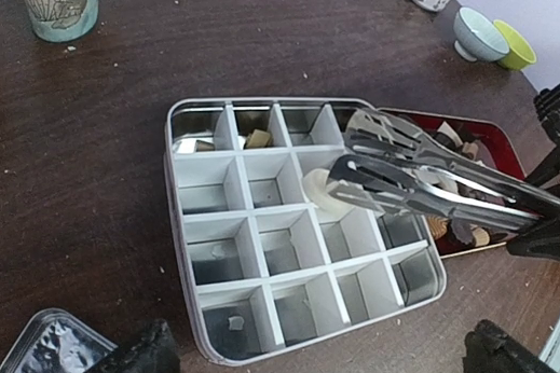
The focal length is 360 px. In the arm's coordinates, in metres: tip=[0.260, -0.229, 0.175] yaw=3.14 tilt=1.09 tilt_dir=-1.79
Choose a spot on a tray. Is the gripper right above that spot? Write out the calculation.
Tray: pixel (304, 271)
Spot straight below the gripper: (246, 360)
Gap right in the image ~ 0.034 m
Gap up in the image ~ 0.060 m
Image right, in the arm's axes = (cos(yaw), sin(yaw)) = (cos(3.14), sin(3.14)) = (-1.000, 0.002)
Image up, in the arm's axes = (-sin(yaw), cos(yaw)) = (-0.002, -1.000)
Move = gap right * image right + gap up * image up = 0.034 * (-1.000, 0.002) + 0.060 * (-0.002, -1.000) = (-0.034, -0.060) m
Target = tip + move = (0.260, -0.229) + (-0.034, -0.060) = (0.226, -0.289) m
Distance to move = sqrt((-0.034)**2 + (-0.060)**2) = 0.069 m
Lined up (within 0.02 m)? 0.069 >= 0.02, so no
